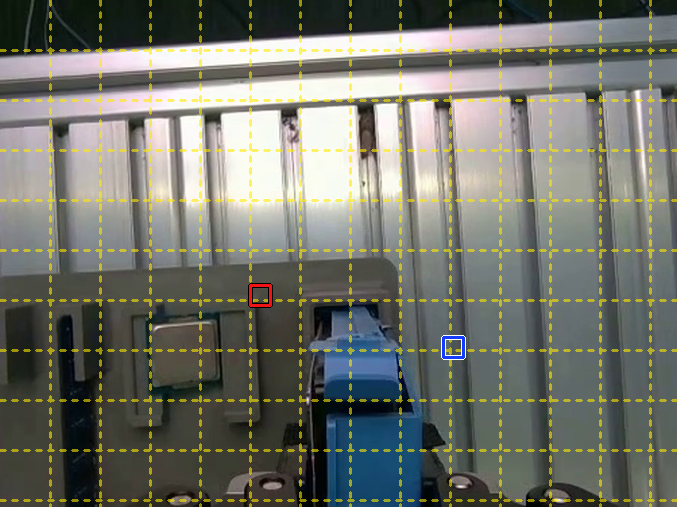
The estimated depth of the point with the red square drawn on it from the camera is 267 mm.
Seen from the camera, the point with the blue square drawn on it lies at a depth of 282 mm.
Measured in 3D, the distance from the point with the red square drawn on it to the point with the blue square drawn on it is 103 mm.
